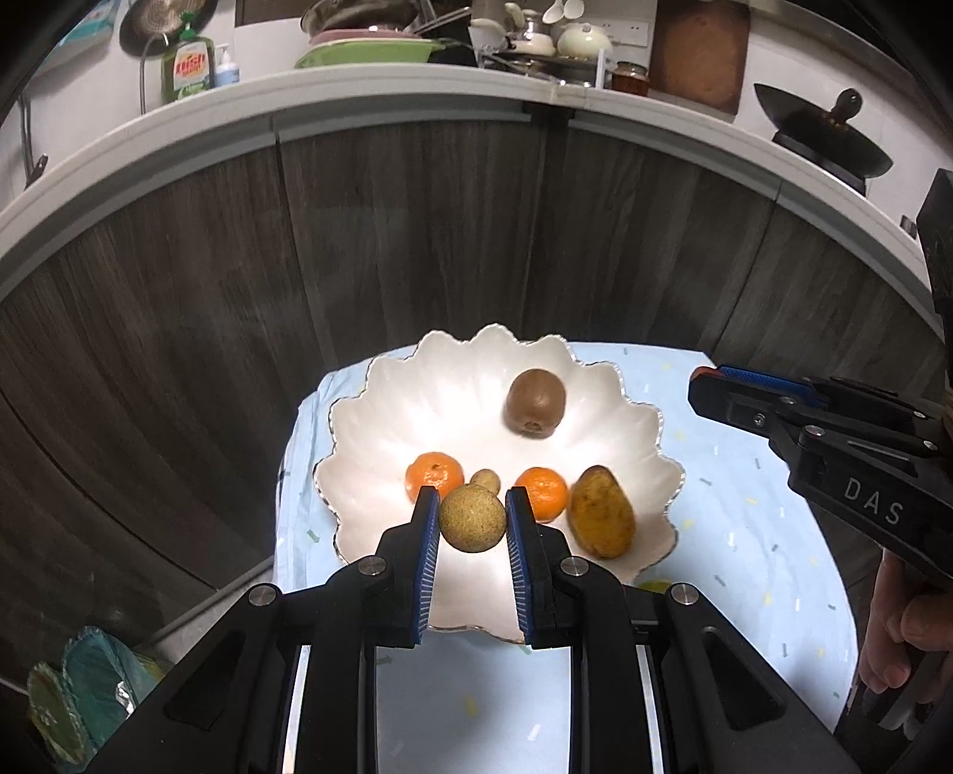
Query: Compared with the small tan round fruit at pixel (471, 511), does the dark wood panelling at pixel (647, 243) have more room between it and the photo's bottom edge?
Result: Yes
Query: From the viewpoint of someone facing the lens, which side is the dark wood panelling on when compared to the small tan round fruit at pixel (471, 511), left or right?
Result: Left
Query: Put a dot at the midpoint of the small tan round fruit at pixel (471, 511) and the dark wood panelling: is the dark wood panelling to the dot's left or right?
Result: Right
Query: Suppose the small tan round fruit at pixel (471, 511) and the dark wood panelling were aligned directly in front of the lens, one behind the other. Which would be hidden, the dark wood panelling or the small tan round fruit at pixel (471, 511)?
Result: The dark wood panelling
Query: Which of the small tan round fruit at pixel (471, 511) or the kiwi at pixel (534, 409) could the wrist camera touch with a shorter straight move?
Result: The small tan round fruit
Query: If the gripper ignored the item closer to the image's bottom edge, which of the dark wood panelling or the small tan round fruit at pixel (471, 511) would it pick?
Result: The dark wood panelling
